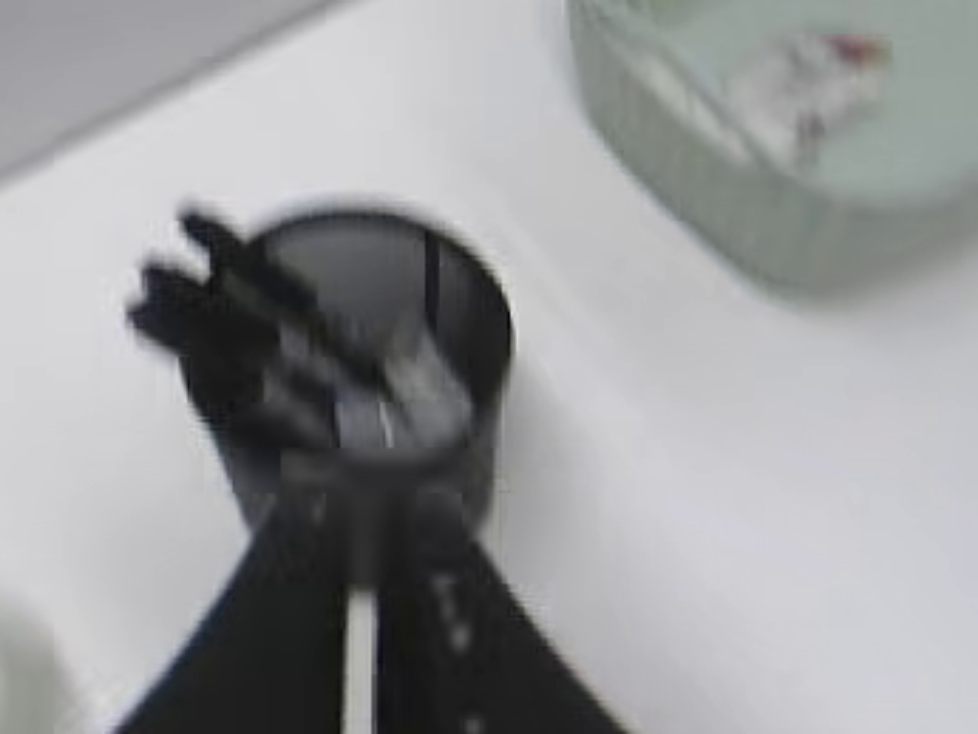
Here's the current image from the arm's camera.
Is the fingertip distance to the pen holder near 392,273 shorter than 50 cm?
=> Yes.
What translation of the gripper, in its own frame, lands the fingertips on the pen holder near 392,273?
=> Right: 1.3 cm; down: 6.9 cm; forward: 23.6 cm.
